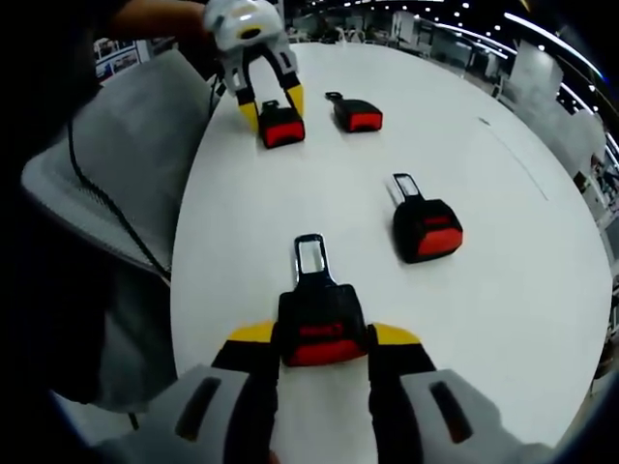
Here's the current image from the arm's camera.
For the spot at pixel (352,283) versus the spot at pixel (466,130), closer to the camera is the spot at pixel (352,283).
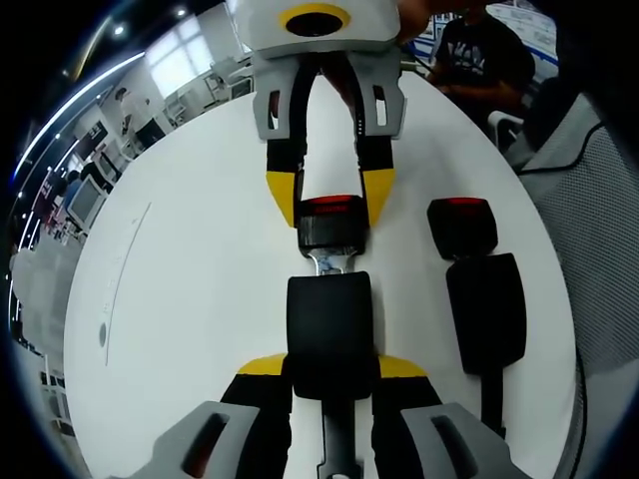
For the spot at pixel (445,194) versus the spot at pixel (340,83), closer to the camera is the spot at pixel (340,83).
